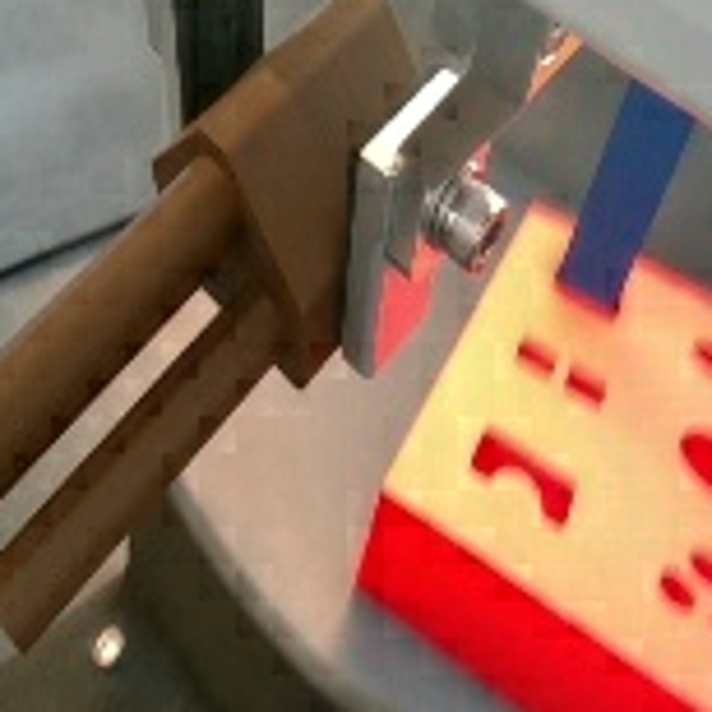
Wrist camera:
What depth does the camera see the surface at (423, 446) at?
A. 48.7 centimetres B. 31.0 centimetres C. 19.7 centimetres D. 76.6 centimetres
B.
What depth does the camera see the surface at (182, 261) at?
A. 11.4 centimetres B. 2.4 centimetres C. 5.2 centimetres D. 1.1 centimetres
A.
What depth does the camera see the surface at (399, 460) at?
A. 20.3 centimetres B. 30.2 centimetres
B.
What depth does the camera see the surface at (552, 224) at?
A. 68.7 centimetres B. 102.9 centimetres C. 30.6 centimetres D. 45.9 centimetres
D.
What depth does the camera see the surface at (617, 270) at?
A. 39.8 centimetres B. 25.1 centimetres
A.
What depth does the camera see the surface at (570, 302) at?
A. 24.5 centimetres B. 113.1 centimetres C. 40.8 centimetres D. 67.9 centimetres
C.
